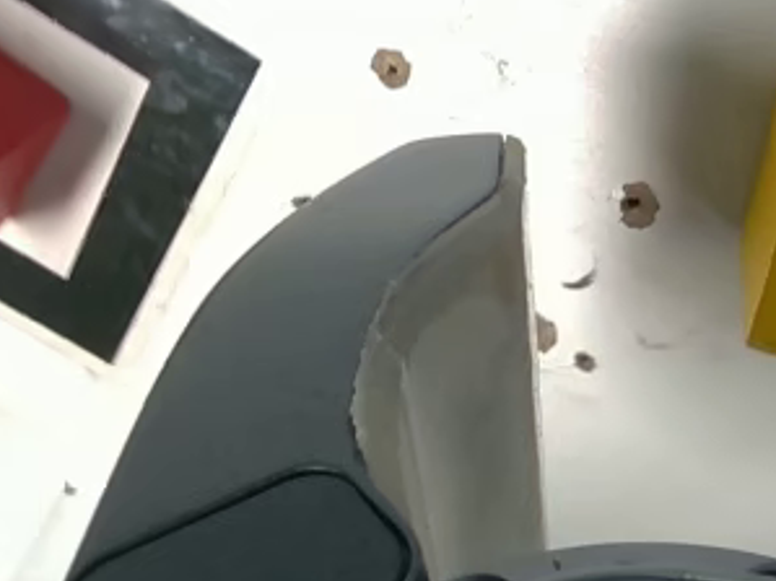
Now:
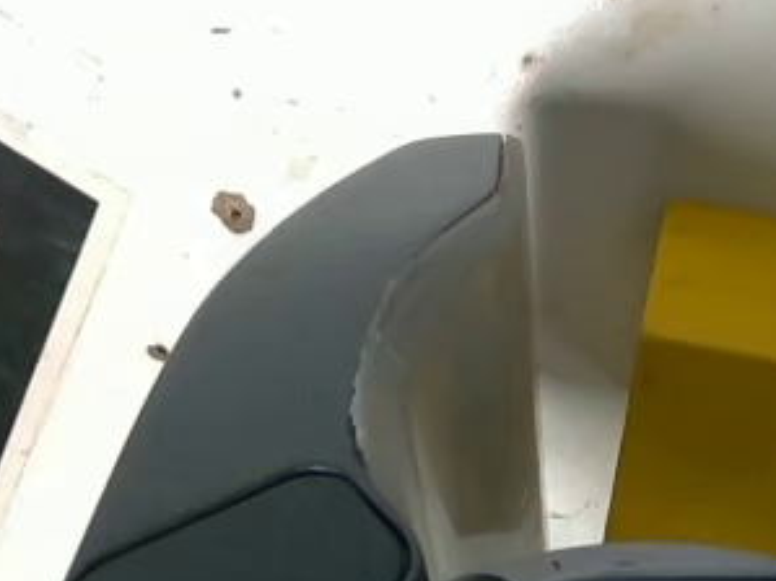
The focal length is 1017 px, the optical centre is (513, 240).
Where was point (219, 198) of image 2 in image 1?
[378, 55]
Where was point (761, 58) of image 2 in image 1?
out of view
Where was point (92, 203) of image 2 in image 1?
[254, 63]
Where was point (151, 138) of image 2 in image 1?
[318, 0]
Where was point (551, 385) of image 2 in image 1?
[668, 225]
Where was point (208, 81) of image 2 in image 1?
out of view
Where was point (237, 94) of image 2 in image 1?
out of view
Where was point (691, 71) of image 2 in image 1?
out of view
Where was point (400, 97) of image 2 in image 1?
out of view
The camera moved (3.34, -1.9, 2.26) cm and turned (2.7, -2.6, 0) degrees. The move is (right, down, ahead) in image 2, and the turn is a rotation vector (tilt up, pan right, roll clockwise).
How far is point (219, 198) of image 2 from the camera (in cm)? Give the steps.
Same point in image 1: (378, 55)
Lens distortion: small
Corrected for the turn = (378, 55) rotated by (-2.7, 2.6, 0) degrees = (426, 105)
Parallax in x = 426 - 219 = 207 px
Pixels from centre = 426 - 513 = -87 px
Depth = (focal length * move right - pixels from centre * move ahead) / parallax = (1017 * 3.34 - (-87) * 2.26) / 207 = (3396.78 - (-196.62)) / 207 = 3593.4 / 207 = 17.4 cm
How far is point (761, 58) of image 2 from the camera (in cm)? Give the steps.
Same point in image 1: out of view, so can't triangulate
Estimated depth ≈ 14.3 cm
